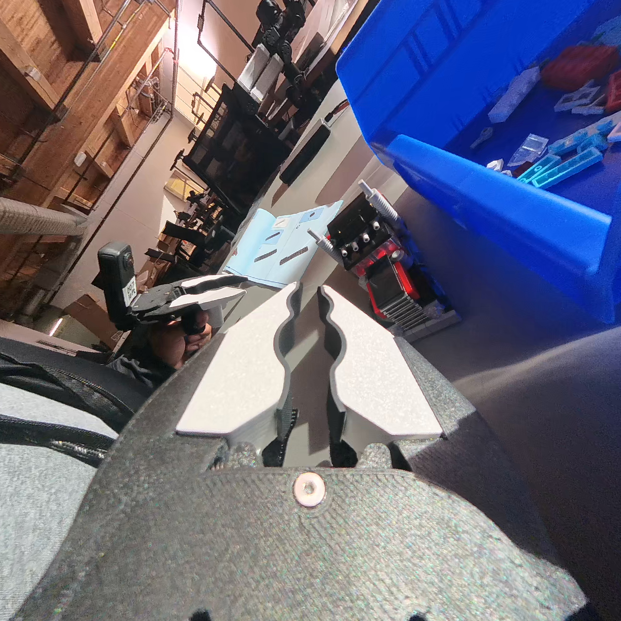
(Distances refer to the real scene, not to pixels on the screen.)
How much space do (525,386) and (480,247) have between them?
0.268ft

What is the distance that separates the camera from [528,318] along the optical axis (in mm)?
117

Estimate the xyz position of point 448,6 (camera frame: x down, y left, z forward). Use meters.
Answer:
(-0.196, -0.089, 0.168)

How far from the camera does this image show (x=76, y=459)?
0.223m

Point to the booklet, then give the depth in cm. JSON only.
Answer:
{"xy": [286, 248], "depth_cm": 37.7}

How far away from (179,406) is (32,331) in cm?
700.8

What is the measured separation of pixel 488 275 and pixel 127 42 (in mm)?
7023

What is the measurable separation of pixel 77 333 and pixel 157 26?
18.658ft

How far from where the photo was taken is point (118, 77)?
447.7 cm

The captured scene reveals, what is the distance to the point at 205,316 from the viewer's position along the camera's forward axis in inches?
14.83

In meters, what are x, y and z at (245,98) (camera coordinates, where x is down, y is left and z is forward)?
(-0.892, 0.273, 1.098)

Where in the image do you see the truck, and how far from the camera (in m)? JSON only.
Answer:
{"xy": [379, 268], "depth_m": 0.148}

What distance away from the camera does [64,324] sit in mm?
5000

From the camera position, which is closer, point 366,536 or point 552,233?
point 366,536

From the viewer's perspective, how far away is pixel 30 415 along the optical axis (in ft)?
0.740

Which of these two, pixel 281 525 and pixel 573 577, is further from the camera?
pixel 573 577

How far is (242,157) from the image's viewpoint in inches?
53.15

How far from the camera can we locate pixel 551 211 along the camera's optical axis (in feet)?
0.262

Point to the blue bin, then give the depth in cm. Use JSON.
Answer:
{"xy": [470, 188], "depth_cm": 10.8}

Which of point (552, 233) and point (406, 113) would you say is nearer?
point (552, 233)
